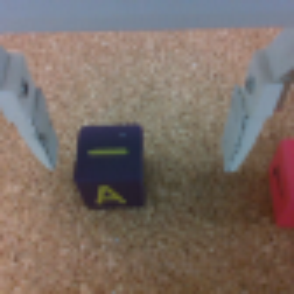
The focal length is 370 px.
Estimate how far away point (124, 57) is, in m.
0.279
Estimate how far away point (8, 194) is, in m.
0.220
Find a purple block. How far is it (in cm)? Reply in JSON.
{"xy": [110, 173], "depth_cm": 18.5}
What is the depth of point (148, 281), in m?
0.189
